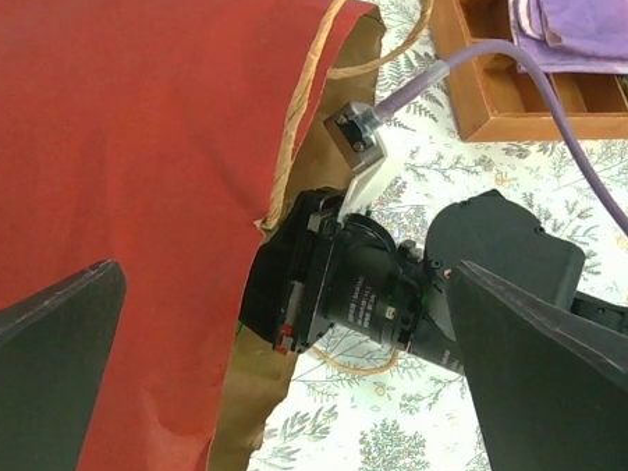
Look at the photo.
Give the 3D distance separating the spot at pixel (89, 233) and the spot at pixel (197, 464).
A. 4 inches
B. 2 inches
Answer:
A.
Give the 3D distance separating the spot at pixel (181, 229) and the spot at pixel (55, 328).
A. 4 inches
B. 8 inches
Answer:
A.
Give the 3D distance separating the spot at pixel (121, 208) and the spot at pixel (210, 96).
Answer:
2 inches
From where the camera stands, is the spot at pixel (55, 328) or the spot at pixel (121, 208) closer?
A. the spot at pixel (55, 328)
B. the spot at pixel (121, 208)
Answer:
A.
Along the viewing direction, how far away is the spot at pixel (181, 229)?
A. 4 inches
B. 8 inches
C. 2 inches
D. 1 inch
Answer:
B.
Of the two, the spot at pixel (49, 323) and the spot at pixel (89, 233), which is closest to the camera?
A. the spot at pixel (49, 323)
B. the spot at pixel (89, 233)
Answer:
A.
